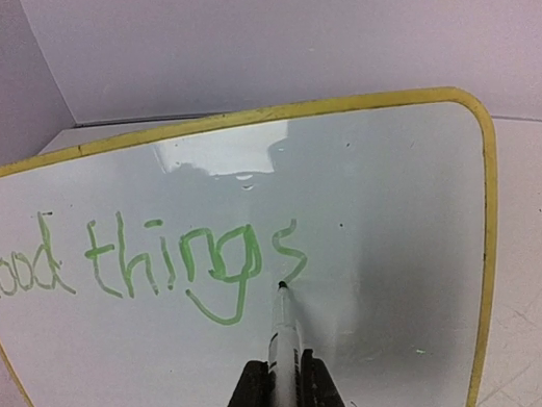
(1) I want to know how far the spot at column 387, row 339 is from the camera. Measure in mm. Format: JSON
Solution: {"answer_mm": 144}
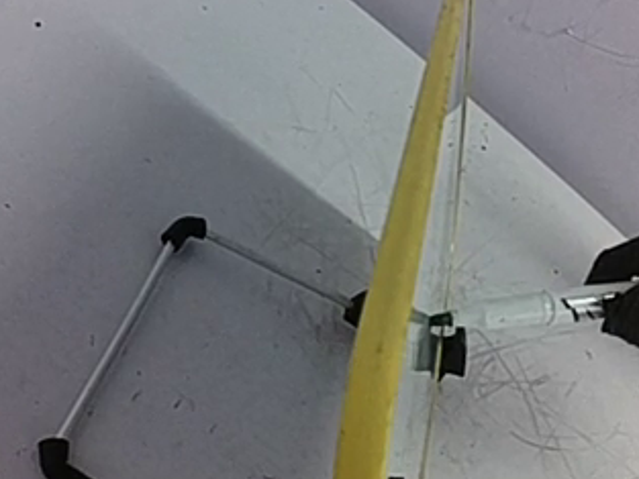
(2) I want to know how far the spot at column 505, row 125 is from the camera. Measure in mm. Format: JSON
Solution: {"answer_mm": 691}
